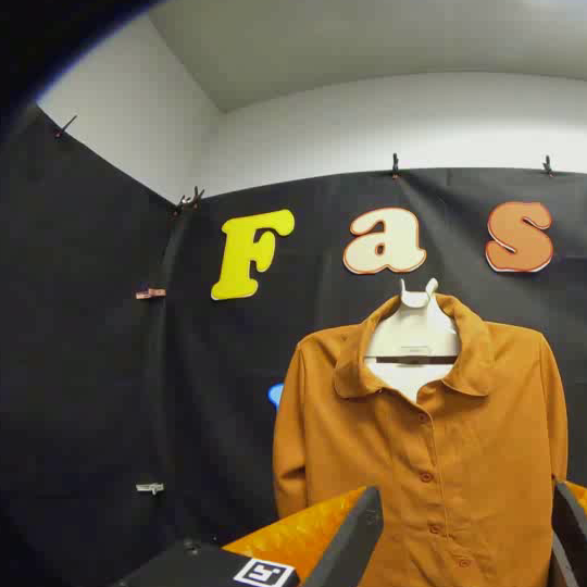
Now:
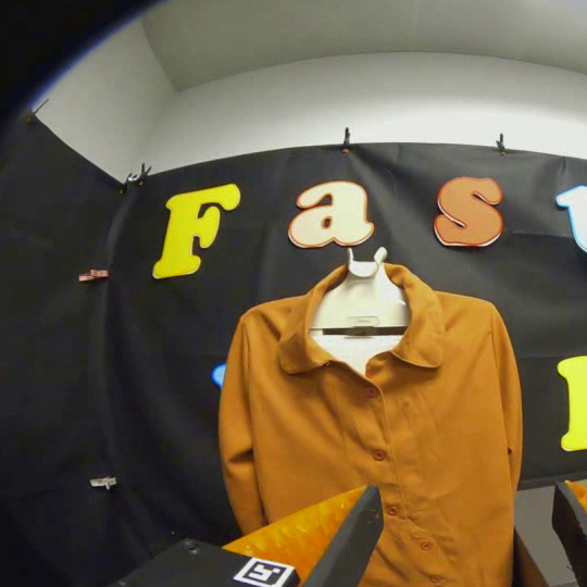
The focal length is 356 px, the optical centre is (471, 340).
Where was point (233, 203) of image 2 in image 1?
[287, 229]
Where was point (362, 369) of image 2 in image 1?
[413, 396]
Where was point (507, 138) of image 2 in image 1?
[553, 160]
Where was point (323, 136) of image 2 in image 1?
[372, 161]
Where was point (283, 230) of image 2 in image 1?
[337, 257]
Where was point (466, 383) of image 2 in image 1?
[514, 410]
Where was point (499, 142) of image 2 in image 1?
[546, 165]
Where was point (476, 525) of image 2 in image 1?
[515, 546]
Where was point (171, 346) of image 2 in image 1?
[228, 364]
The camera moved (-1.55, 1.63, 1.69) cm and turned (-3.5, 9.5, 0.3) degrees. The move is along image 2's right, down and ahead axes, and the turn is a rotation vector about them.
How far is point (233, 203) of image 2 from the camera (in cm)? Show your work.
Same point in image 1: (287, 229)
Lens distortion: too large to triangulate
Depth by eye ≈ 81.9 cm
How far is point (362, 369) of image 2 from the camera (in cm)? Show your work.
Same point in image 1: (413, 396)
Lens distortion: too large to triangulate
Depth by eye ≈ 44.2 cm
